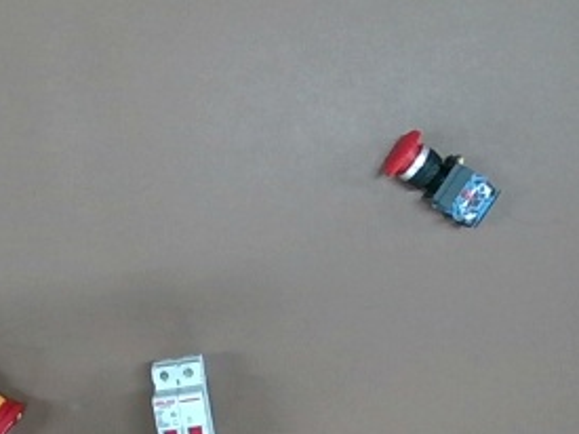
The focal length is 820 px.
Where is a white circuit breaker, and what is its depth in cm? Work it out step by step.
Location: (184, 426)
Opposite edges: (154, 416), (208, 408)
Span in the image = √((208 - 154)² + (416 - 408)²) = 55 px
Physical span ≈ 3.8 cm
Distance = focal length · physical span / span in the image = 820 · 3.8 / 55 = 56.7 cm
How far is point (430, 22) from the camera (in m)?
0.586
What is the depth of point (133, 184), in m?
0.607
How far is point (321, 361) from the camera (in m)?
0.629
